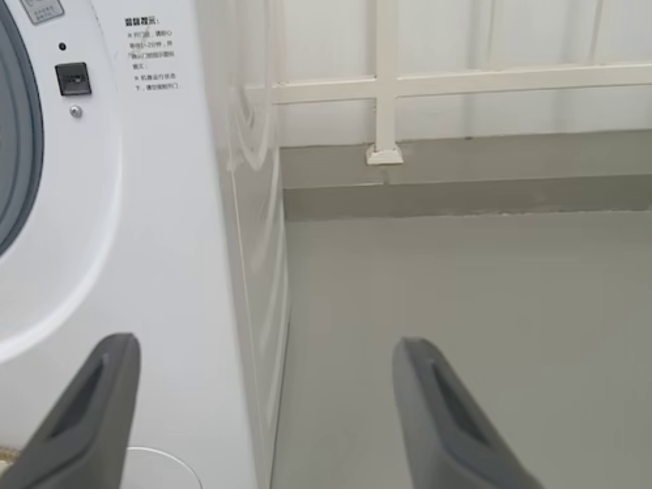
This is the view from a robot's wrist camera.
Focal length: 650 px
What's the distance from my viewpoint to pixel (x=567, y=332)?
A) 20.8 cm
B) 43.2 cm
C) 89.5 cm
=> C)
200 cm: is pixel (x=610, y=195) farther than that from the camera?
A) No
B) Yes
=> A)
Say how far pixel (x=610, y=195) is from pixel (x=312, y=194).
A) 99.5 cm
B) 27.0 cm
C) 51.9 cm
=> C)
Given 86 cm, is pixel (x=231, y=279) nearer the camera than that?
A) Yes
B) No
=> A)
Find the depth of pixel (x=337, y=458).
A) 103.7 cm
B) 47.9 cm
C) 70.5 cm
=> C)
